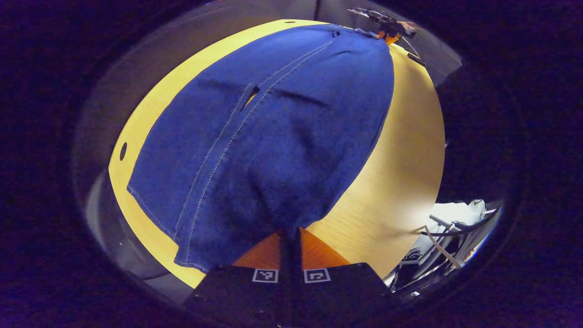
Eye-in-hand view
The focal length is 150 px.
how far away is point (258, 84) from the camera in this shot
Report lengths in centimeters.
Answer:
Roughly 18.2 cm
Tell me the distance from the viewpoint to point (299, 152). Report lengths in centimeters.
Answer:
Roughly 16.4 cm
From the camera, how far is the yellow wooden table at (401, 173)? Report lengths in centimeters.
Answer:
Roughly 16.2 cm
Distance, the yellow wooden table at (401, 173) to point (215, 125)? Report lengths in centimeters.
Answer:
Roughly 26.7 cm
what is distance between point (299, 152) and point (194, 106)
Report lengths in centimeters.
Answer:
Roughly 18.4 cm
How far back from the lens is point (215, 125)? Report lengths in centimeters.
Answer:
Roughly 17.1 cm
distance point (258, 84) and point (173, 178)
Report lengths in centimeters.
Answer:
Roughly 19.9 cm
